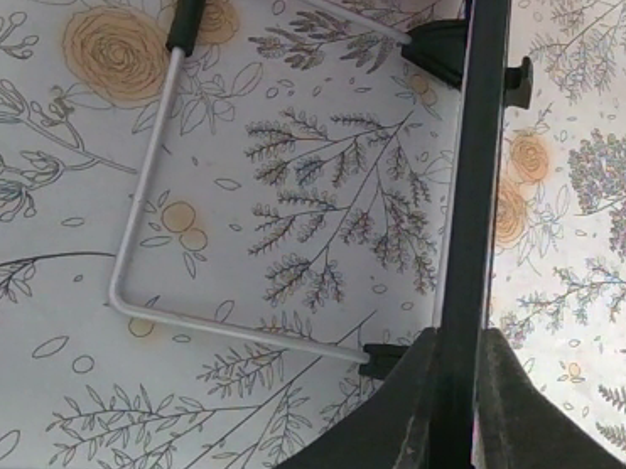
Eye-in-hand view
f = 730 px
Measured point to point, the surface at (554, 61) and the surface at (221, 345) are 10.1 inches apart.
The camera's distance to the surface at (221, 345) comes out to 11.0 inches.
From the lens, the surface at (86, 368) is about 10.1 inches away.
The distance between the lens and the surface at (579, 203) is 15.1 inches.
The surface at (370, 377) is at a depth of 11.8 inches.
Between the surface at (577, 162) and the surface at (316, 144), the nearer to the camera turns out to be the surface at (316, 144).
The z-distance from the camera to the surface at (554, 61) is 15.9 inches.
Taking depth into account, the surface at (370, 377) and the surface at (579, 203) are 6.6 inches apart.
